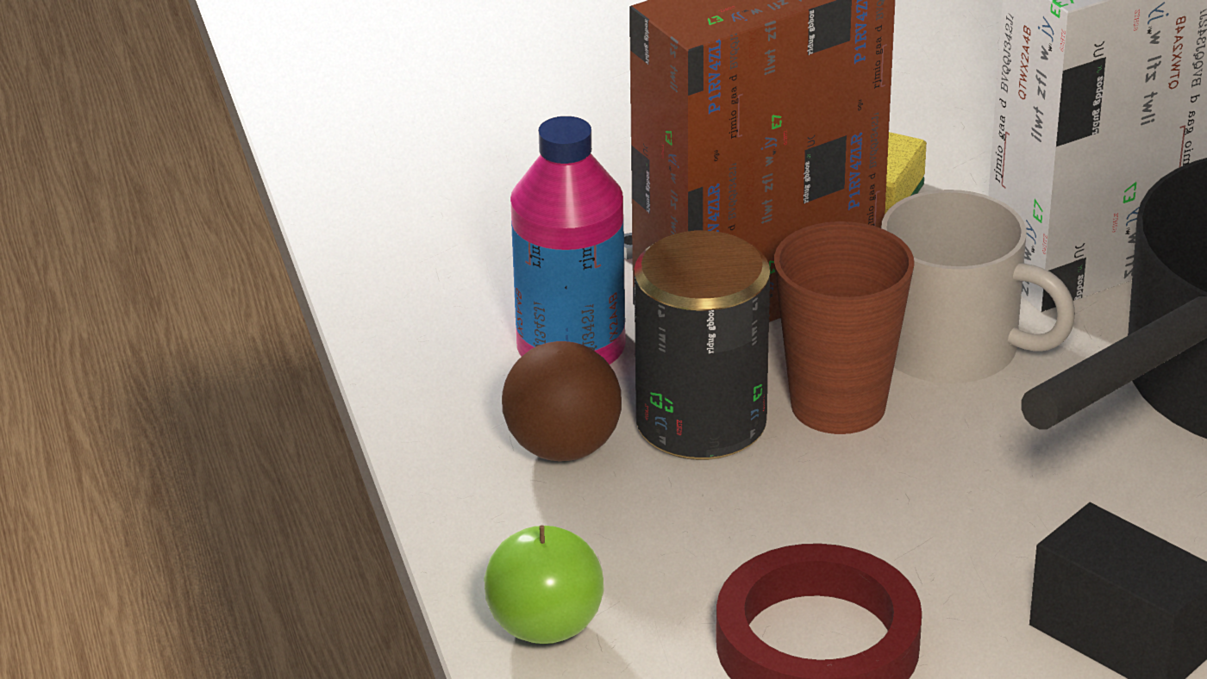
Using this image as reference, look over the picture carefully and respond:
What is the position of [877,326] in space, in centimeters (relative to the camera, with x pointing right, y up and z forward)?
(15.0, 0.7, 157.0)

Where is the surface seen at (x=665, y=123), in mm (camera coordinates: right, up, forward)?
(35, 121, 1615)

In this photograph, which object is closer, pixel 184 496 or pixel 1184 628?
pixel 1184 628

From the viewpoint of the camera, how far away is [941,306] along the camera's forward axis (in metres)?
1.627

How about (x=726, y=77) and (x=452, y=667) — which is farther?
(x=726, y=77)

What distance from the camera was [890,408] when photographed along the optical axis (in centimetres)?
163.9

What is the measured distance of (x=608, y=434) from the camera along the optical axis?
5.197 ft

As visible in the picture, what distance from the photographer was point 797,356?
1.597m

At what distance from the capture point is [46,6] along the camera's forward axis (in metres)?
3.566

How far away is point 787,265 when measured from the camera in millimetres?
1604

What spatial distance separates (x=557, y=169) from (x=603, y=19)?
1.377 ft

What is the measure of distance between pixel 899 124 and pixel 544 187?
362mm

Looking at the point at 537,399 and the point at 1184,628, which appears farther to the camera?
the point at 537,399

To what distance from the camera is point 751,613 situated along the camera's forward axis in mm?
1489

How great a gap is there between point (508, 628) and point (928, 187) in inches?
19.91

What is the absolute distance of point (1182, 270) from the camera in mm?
1707

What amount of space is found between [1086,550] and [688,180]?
0.322m
